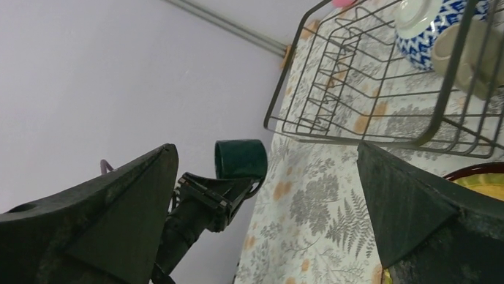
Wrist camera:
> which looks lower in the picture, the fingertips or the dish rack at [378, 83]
The fingertips
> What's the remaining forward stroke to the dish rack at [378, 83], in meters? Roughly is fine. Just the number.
0.29
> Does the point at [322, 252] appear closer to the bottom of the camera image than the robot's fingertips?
Yes
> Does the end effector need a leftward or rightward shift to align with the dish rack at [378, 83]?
right
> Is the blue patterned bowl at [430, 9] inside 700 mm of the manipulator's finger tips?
Yes
